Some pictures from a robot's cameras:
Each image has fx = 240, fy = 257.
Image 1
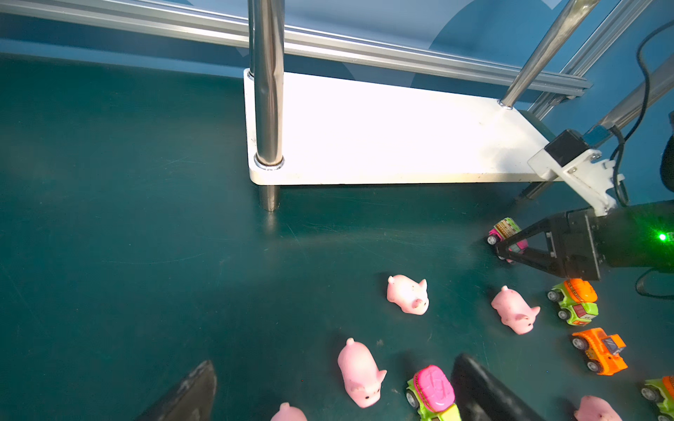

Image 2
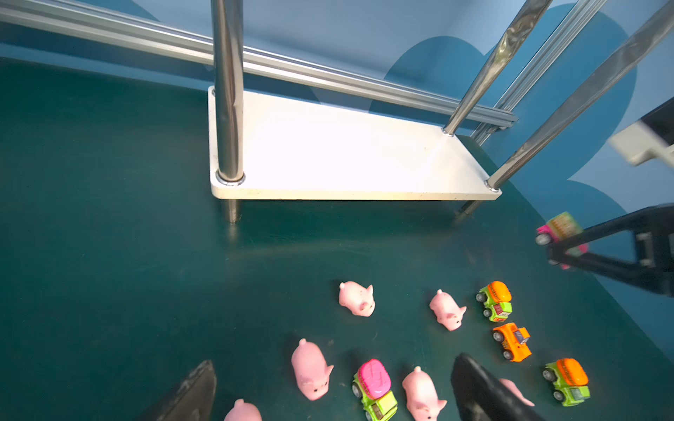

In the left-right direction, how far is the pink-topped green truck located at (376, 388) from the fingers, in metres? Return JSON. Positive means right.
{"right_m": 0.043}
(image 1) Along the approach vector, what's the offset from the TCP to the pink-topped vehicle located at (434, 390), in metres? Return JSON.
{"answer_m": 0.055}
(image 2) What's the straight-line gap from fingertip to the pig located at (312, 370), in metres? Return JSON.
{"answer_m": 0.141}
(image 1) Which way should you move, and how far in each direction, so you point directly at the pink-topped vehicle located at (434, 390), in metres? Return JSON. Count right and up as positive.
{"right_m": 0.085, "up_m": -0.104}
